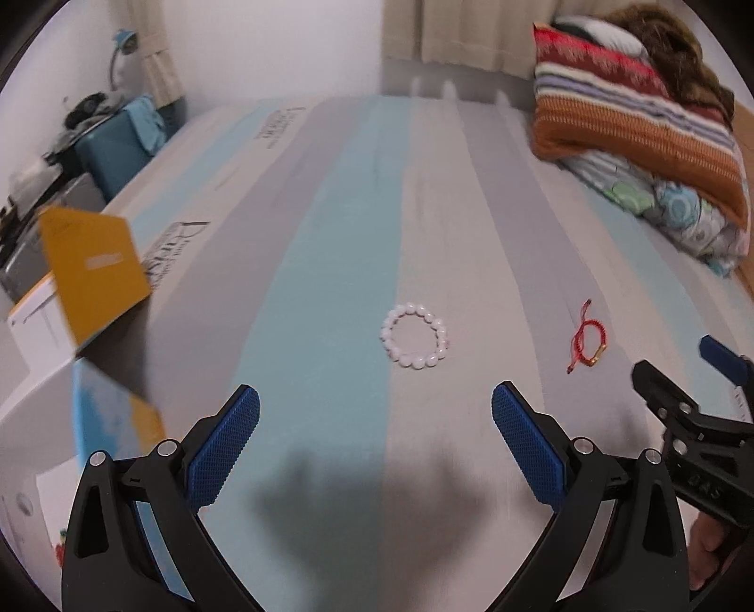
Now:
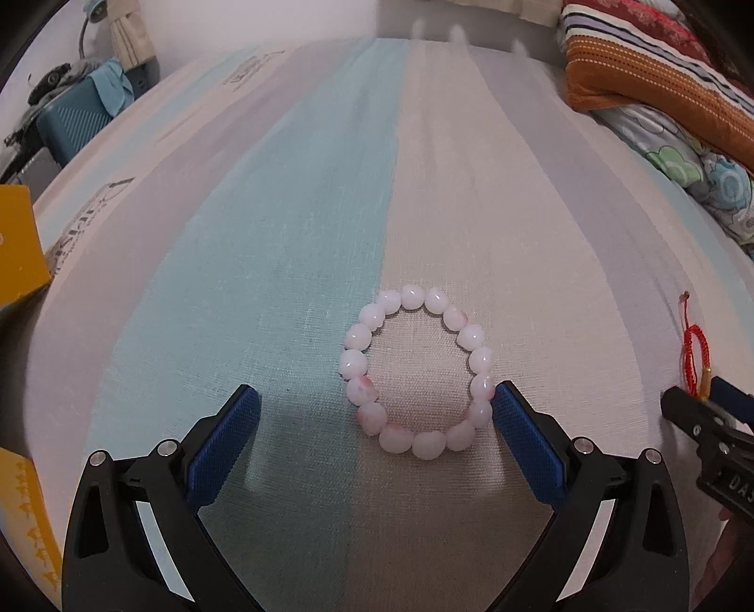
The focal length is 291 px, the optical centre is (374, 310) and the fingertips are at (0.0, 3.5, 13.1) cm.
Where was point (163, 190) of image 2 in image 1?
[247, 236]
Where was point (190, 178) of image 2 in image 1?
[267, 230]
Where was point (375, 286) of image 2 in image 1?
[393, 303]
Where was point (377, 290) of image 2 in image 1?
[394, 304]
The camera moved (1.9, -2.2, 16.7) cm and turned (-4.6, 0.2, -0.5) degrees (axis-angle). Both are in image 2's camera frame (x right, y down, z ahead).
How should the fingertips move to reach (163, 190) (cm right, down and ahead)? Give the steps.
Match in image 1: (247, 236)
Lens distortion: too large to triangulate
Depth by eye ≈ 21.0 cm
Right of the camera ≈ -20.6 cm
Down from the camera ≈ -11.7 cm
From the fingertips = (right, down, depth) - fingertips = (-20.6, -11.7, 21.0) - (0.0, 3.5, 13.1) = (-20.6, -15.2, 7.9) cm
Would the fingertips close on that exact spot? no
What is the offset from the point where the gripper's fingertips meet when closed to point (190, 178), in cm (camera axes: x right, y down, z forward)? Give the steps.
Match in image 1: (267, 230)
Lens distortion: too large to triangulate
Depth by eye ≈ 21.6 cm
Right of the camera ≈ -17.6 cm
Down from the camera ≈ -12.6 cm
From the fingertips = (right, down, depth) - fingertips = (-17.6, -12.6, 21.6) - (0.0, 3.5, 13.1) = (-17.6, -16.1, 8.5) cm
Would the fingertips close on that exact spot? no
